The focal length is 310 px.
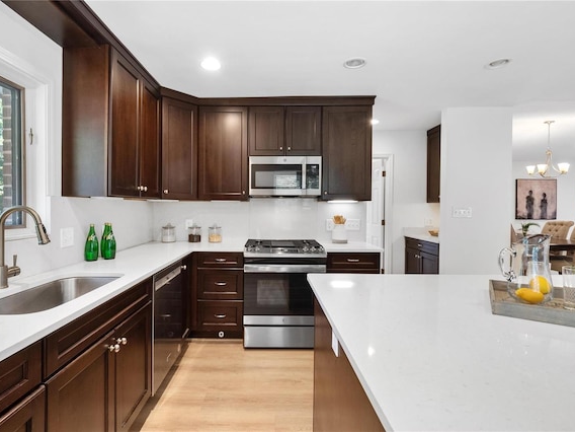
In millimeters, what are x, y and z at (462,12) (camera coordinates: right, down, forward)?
(981, -1145, 1774)

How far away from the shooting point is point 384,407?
23.0 inches

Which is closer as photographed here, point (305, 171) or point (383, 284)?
point (383, 284)

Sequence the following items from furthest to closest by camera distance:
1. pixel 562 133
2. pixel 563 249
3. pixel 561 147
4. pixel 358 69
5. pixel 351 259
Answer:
pixel 561 147
pixel 562 133
pixel 563 249
pixel 351 259
pixel 358 69

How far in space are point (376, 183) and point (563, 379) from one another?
4355 mm

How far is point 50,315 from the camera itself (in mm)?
1089

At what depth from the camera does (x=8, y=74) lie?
156cm

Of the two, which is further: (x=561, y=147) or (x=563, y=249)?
(x=561, y=147)

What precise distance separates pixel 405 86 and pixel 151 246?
2.80 metres

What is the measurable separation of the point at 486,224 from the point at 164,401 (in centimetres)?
343

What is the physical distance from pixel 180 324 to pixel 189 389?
55 cm

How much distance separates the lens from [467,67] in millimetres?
2466

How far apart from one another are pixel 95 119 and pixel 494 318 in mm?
2321

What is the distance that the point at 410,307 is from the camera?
1.17 metres

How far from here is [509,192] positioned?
11.0 ft

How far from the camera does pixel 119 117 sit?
2088mm

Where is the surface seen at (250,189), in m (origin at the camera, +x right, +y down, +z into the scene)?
(-0.38, -0.27, 3.13)

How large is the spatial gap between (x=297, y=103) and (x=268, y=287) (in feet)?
5.91

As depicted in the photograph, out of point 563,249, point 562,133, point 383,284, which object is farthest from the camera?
point 562,133

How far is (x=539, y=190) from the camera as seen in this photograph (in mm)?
7324

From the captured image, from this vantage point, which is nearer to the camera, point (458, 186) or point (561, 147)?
point (458, 186)

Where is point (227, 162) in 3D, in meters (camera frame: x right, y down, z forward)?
(-0.62, -0.54, 3.14)

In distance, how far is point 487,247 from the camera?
337 cm
